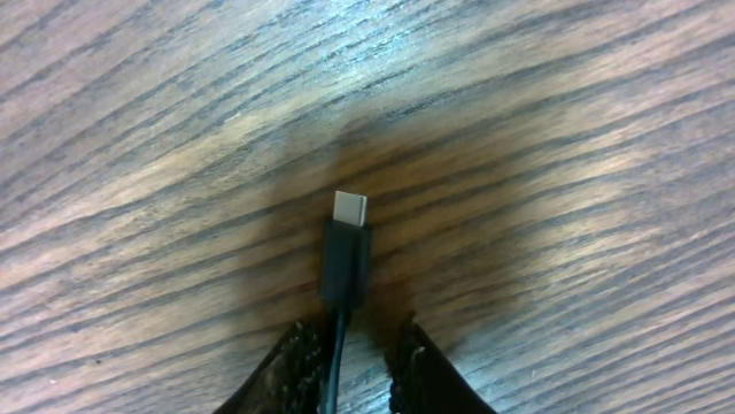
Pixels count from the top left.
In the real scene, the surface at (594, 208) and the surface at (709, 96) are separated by 3.6 cm, point to point.
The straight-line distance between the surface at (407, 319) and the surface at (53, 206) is 9.9 cm.
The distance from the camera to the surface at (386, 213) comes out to 9.5 cm.
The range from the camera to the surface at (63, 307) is 10.4 cm.
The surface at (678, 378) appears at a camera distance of 10.0 cm.
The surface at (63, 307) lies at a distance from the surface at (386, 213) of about 9.4 cm.
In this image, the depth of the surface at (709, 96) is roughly 8.8 cm.
